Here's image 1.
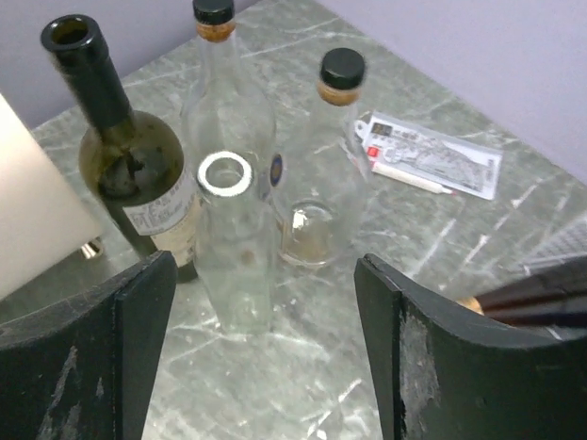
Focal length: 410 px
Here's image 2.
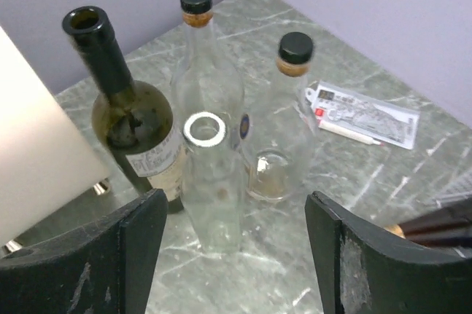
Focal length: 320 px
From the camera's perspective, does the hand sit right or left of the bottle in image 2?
right
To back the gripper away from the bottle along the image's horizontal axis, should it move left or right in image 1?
right
